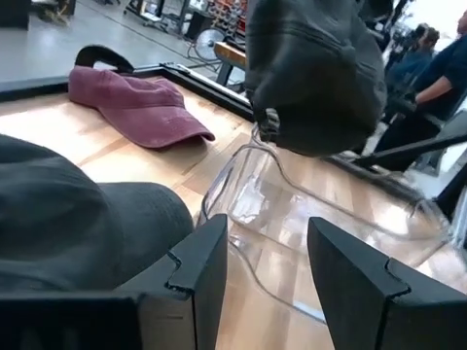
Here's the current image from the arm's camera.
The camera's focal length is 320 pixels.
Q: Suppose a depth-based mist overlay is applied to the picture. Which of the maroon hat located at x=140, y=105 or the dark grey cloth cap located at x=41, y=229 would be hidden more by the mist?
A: the maroon hat
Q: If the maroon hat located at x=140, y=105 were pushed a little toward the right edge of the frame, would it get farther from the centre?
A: no
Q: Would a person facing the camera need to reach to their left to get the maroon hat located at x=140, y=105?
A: no
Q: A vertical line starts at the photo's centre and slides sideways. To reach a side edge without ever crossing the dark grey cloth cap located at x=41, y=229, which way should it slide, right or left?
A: right
